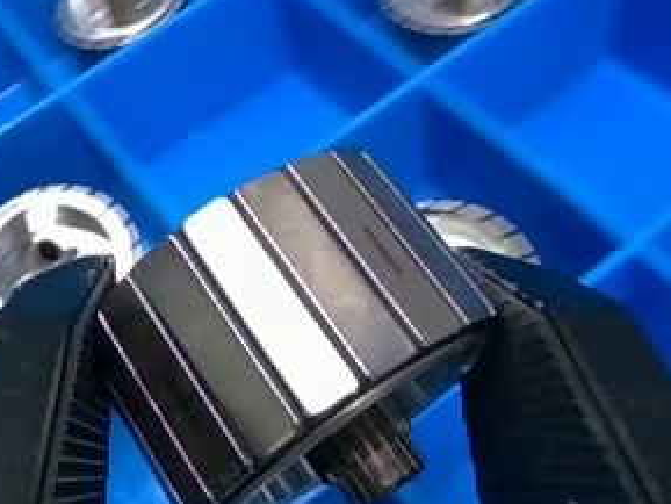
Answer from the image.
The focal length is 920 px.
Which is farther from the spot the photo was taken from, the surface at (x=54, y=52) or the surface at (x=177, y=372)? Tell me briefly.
I'd go with the surface at (x=54, y=52).
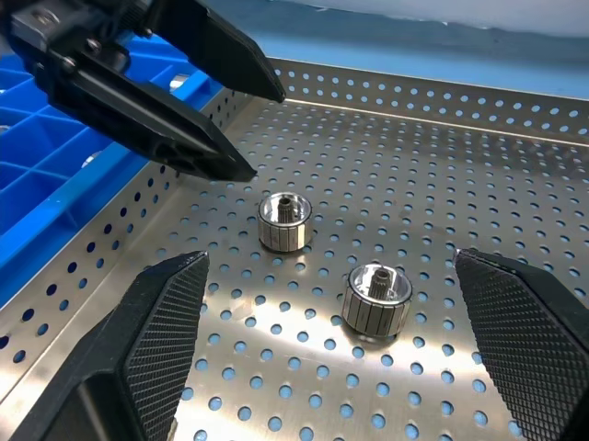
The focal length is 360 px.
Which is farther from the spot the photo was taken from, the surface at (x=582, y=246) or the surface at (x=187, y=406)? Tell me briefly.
I'd go with the surface at (x=582, y=246).
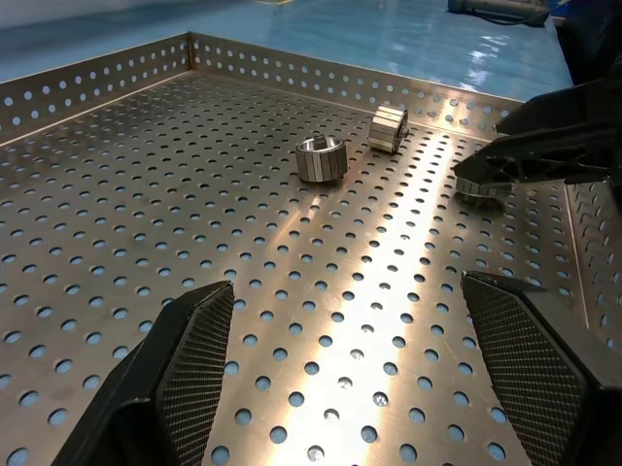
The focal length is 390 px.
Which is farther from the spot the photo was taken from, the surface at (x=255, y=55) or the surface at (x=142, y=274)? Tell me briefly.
I'd go with the surface at (x=255, y=55).
